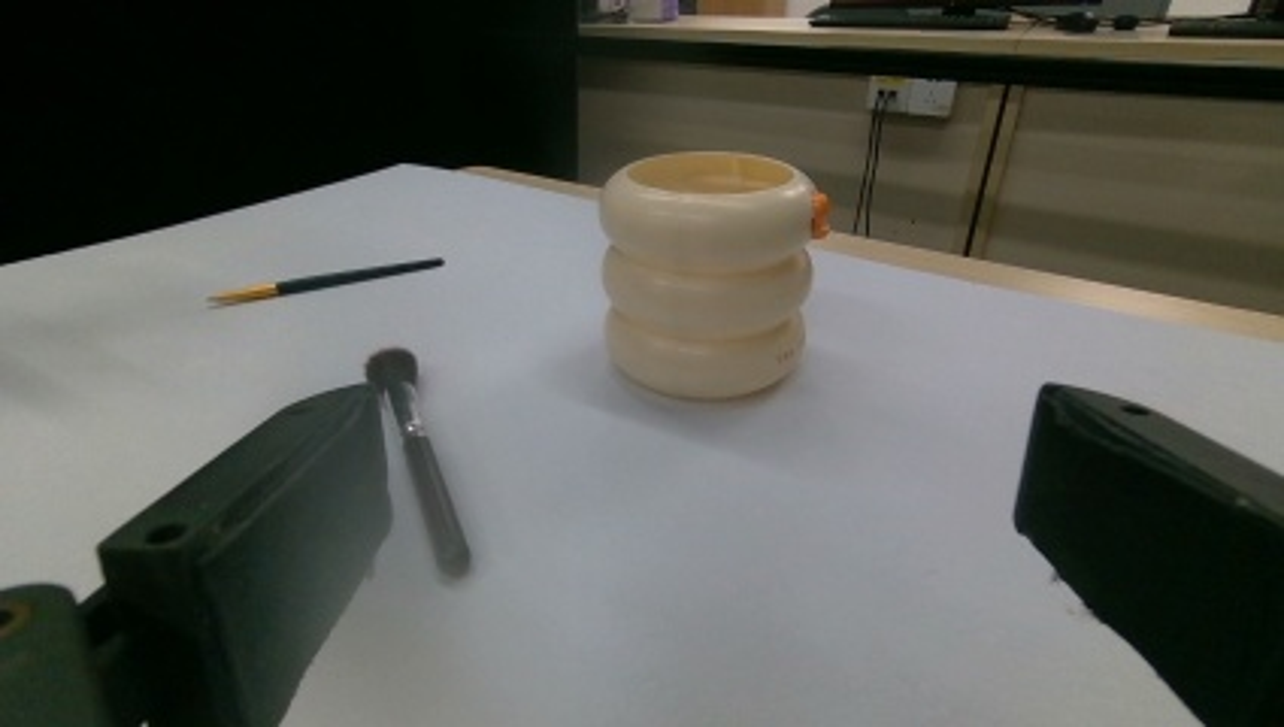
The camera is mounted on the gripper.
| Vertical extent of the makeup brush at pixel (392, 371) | 17 millimetres. |
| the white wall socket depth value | 1366 millimetres. |
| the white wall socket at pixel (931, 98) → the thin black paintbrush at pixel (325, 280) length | 1336 millimetres. |
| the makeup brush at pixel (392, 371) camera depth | 314 millimetres. |
